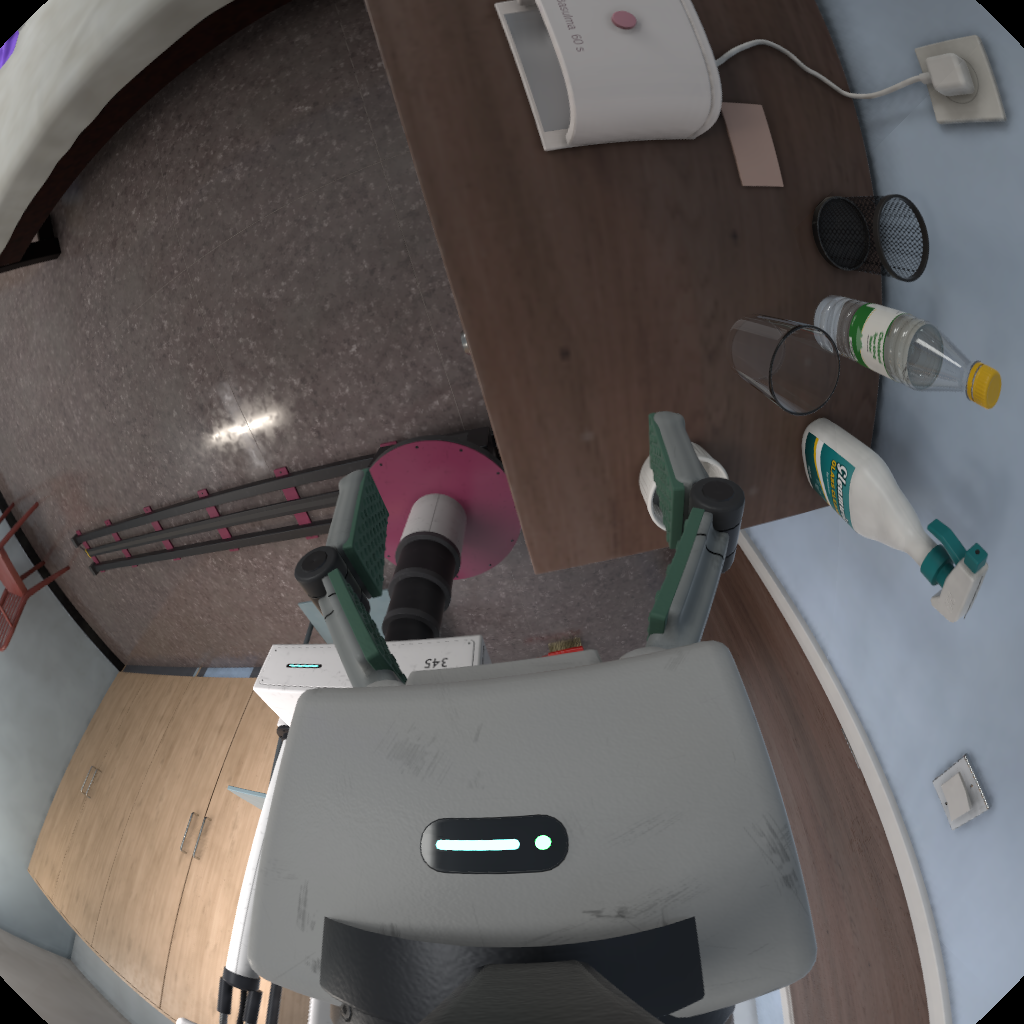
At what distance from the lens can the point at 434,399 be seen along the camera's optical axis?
1.232 metres

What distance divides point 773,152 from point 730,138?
4.8 centimetres

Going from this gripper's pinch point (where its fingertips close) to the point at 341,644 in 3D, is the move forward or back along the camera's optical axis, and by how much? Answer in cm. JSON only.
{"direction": "back", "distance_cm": 5.9}

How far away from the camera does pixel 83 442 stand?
1.232 meters

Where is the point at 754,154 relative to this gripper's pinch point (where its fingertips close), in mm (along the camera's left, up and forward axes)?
(-225, 316, 79)

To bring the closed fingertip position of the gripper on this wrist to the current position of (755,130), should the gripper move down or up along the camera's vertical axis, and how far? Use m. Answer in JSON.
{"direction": "up", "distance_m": 0.340}

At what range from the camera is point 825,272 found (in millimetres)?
295

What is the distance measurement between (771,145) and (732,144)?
0.046 metres

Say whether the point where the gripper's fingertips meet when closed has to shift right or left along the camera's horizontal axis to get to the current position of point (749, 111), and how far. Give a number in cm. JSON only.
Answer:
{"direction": "right", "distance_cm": 22.1}

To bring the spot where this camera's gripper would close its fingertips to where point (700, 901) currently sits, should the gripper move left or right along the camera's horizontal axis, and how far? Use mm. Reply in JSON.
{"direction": "right", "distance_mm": 22}

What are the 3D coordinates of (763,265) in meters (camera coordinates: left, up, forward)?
(-0.243, 0.238, 0.301)

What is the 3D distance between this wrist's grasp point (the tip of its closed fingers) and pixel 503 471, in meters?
0.928

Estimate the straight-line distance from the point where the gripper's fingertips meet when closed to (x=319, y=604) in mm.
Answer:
84

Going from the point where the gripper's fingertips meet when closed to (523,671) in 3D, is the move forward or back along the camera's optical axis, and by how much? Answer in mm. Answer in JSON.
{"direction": "back", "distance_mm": 91}

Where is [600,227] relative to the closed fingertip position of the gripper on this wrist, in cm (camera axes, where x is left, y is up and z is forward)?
(-7.7, 23.0, 13.8)

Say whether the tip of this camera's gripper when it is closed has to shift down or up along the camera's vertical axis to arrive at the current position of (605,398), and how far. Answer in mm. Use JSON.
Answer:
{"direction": "up", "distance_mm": 94}

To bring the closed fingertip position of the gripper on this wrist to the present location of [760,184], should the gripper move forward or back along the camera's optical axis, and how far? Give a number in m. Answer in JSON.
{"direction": "forward", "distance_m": 0.096}

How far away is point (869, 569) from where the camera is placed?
0.456 metres

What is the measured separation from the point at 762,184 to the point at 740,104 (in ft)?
0.284

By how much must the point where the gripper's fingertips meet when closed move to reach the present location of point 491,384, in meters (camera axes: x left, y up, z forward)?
(0.019, 0.104, 0.220)
